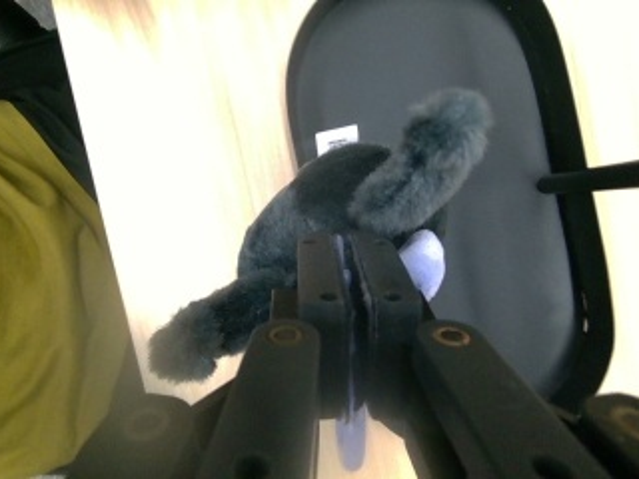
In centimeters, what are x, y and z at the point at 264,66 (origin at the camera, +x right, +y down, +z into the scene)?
(-3.6, -11.2, 27.9)

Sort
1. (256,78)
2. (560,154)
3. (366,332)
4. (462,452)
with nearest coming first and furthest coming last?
(462,452) → (366,332) → (560,154) → (256,78)

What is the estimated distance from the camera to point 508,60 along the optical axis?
26.4 centimetres

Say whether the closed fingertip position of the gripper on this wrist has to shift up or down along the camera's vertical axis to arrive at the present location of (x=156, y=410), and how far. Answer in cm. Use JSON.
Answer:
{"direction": "down", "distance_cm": 1.7}

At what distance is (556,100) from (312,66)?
0.14 metres

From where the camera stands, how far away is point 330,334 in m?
0.08

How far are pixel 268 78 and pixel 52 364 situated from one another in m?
0.29

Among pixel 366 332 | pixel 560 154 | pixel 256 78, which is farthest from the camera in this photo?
pixel 256 78

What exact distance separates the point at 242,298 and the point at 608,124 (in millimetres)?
260

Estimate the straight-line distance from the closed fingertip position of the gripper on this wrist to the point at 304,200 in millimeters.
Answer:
30

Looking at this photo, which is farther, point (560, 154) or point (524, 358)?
point (524, 358)

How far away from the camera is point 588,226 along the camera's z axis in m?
0.25

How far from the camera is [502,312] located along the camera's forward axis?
279mm

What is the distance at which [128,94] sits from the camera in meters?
0.29

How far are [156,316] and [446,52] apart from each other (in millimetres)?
258

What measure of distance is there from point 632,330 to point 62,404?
43.2 cm

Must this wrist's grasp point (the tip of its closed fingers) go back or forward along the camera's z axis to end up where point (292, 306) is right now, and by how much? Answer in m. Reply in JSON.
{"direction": "back", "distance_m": 0.024}

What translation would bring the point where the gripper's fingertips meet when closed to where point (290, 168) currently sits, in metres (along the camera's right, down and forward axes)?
(-0.024, -0.053, 0.171)

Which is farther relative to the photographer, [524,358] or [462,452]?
[524,358]

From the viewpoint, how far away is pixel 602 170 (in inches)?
8.15

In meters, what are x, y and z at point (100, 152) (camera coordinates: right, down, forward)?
(-0.151, -0.060, 0.293)

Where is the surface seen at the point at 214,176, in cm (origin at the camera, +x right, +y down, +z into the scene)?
(-7.0, -4.2, 28.8)

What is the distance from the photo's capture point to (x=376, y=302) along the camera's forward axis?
3.01 inches

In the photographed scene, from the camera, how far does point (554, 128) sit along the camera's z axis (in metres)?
0.26

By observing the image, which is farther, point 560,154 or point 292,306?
point 560,154

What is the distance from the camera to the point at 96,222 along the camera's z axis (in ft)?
1.22

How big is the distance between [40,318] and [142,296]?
0.12 metres
